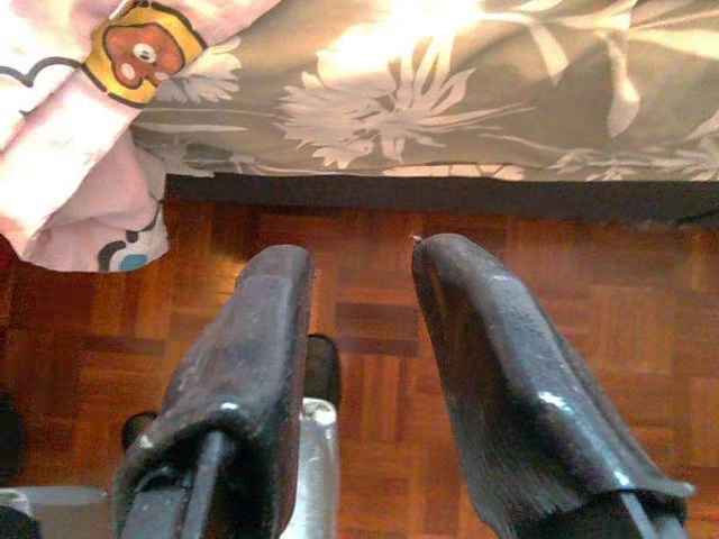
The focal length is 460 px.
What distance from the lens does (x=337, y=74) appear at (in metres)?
0.319

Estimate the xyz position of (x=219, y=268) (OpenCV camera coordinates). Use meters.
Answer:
(-0.216, 0.000, 0.705)

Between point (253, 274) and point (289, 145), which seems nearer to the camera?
point (253, 274)

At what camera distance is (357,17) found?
29.5 cm

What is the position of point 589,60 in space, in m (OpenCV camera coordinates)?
(0.161, -0.145, 0.309)

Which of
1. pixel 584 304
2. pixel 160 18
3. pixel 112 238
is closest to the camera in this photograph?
pixel 160 18

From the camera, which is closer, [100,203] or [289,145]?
[100,203]

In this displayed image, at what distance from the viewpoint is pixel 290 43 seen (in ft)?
0.995

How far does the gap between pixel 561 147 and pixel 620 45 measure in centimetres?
11.7

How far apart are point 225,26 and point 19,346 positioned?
68.0 cm

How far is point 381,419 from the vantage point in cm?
68.2

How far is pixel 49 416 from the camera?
0.703 metres

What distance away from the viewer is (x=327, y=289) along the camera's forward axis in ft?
2.307

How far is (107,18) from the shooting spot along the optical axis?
26.9 cm

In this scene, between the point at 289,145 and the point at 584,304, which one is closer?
the point at 289,145

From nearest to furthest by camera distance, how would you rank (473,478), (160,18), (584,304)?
(473,478)
(160,18)
(584,304)

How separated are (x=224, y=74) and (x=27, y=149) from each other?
0.134 m

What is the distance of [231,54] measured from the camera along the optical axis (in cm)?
30.7

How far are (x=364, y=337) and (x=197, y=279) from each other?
0.278 m

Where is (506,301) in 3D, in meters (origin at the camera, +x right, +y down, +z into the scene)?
(0.022, 0.005, 0.067)

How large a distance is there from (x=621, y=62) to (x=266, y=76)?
25.1 centimetres

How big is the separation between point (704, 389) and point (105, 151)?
0.845 meters

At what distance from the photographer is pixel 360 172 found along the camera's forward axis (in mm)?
492
